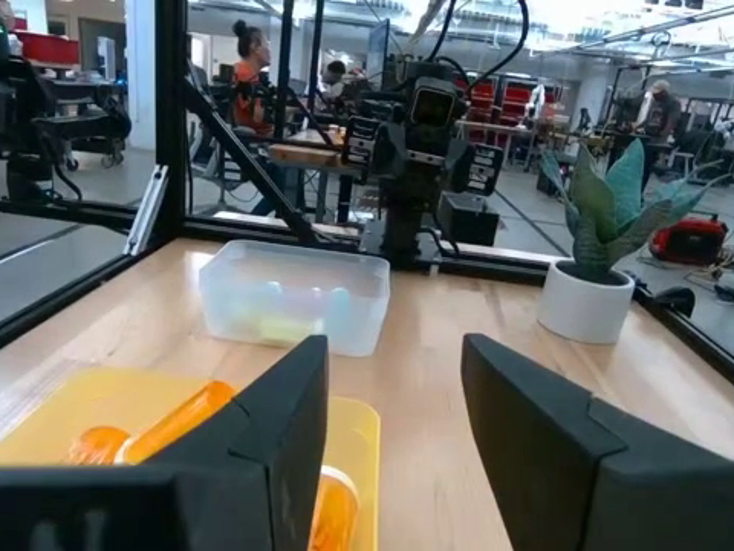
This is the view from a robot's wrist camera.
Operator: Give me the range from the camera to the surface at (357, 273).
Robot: 22.9 in
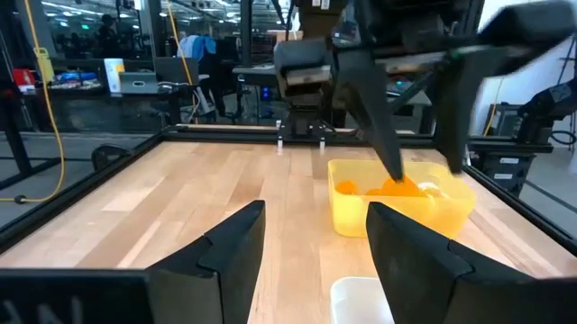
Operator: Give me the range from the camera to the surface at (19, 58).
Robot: 96.3 in
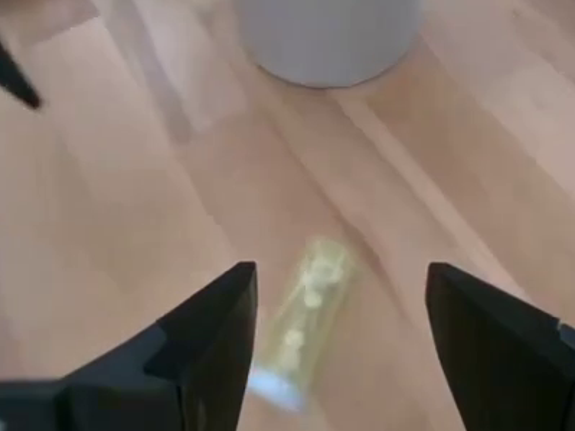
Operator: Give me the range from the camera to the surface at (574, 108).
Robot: 8.6 in
